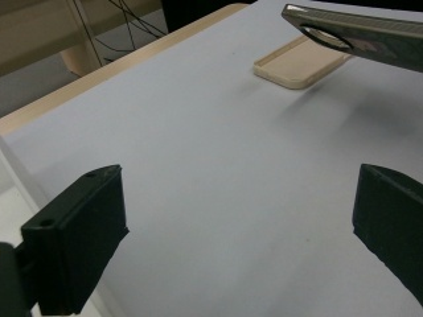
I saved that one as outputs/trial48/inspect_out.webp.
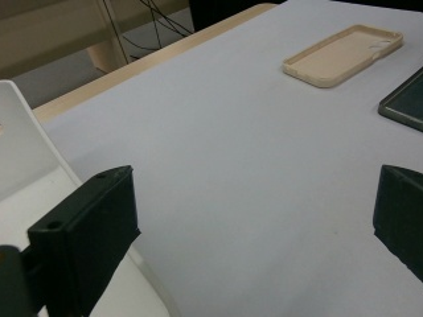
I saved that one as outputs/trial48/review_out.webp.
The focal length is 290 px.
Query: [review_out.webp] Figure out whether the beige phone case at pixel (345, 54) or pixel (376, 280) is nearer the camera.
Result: pixel (376, 280)
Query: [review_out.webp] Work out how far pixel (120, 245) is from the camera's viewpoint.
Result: approx. 3.3 inches
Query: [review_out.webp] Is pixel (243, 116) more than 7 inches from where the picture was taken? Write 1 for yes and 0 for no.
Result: 1
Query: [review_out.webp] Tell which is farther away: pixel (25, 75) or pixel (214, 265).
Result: pixel (25, 75)
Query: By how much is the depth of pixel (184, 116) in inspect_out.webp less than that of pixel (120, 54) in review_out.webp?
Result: 53.5 inches
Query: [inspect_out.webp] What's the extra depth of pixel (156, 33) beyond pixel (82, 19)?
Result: approx. 16.5 inches
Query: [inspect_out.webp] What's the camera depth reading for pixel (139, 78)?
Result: approx. 16.4 inches
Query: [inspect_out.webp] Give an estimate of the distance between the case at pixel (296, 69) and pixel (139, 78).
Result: approx. 8.7 inches
